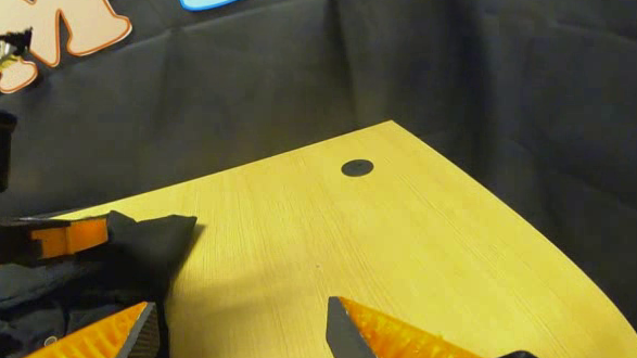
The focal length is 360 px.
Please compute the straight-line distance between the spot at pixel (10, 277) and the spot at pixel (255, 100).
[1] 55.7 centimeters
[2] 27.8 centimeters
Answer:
1
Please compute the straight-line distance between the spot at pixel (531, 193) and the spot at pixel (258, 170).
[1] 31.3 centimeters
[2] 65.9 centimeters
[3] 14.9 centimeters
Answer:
2
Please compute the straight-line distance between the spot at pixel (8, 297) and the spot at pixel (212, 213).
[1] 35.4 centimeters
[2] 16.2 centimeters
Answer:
1
